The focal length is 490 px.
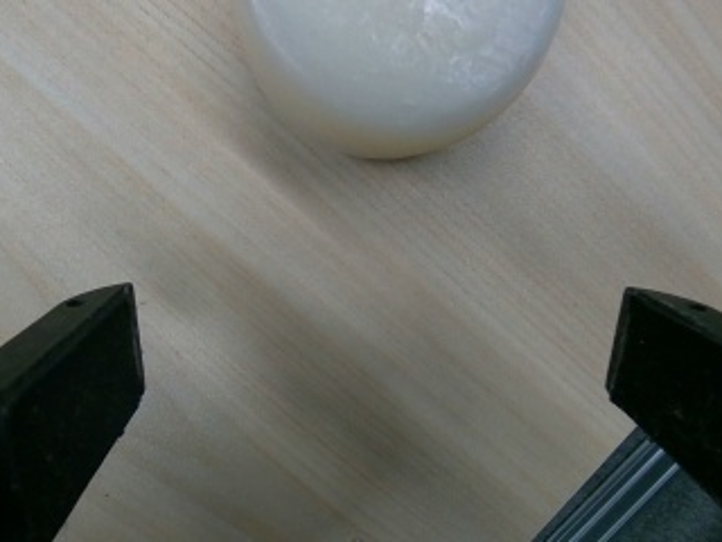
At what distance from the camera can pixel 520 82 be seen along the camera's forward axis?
0.318ft

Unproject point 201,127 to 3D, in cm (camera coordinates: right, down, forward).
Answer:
(-4.0, -3.6, 12.1)

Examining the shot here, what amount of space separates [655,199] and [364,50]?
3.86 inches

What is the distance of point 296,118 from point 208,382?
75 millimetres

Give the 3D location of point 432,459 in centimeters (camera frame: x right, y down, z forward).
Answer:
(2.0, 5.4, 14.1)

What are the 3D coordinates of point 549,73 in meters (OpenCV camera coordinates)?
(0.049, -0.052, 0.132)

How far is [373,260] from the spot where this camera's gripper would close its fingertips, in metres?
0.022

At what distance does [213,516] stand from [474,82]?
0.129 meters

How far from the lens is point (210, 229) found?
0.410 feet

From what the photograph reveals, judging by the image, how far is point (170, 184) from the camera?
0.122 m

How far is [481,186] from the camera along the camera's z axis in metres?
0.133

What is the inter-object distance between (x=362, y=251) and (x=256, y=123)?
43 millimetres

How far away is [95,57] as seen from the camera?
0.116 metres

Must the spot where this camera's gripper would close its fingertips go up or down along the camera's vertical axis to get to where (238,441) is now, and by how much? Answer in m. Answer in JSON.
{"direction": "down", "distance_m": 0.039}

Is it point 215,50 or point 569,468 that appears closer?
point 215,50

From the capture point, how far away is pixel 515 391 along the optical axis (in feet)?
0.467

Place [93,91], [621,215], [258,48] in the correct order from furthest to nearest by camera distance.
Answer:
[621,215], [93,91], [258,48]

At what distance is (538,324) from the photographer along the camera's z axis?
14.0 centimetres

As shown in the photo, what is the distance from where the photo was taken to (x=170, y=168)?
122mm

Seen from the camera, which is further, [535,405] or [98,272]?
[535,405]

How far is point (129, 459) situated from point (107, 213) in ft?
0.221

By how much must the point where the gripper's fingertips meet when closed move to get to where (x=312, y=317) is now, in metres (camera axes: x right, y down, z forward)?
(-0.014, 0.004, 0.019)

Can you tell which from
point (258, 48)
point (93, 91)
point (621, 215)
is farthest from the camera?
point (621, 215)

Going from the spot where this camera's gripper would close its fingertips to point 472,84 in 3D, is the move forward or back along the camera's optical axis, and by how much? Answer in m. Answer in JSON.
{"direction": "back", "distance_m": 0.020}

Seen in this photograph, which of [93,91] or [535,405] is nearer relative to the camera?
[93,91]

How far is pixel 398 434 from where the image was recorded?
0.139 metres

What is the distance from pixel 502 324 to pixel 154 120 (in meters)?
0.107
